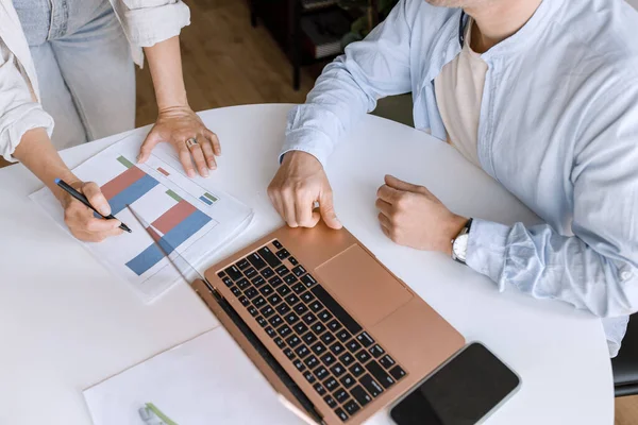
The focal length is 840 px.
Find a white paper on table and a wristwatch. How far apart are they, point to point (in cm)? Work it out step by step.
White paper on table: pixel (150, 211), depth ≈ 122.1 cm
Wristwatch: pixel (462, 243), depth ≈ 112.8 cm
Offset in the image plane ≈ 43.8 cm
Depth offset = 122.1 - 112.8 = 9.3 cm
Distance = √(offset in the image plane² + depth offset²) = √(43.8² + 9.3²) = 44.8 cm
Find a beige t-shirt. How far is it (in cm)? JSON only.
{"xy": [462, 98], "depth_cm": 128.4}
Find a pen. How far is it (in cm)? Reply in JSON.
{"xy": [86, 202], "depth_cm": 117.5}
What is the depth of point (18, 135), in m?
1.255
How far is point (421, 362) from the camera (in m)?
1.046
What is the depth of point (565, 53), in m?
1.118
